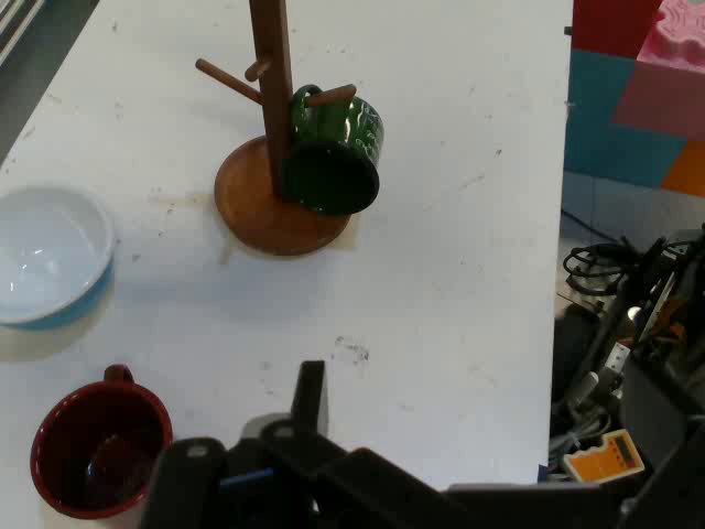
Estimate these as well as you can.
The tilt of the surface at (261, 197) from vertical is 87 degrees.
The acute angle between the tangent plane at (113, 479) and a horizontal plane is 2 degrees.
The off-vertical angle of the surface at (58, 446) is 4 degrees.
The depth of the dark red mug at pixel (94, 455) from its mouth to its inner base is 7.7 cm.
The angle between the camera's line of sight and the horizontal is 59 degrees.
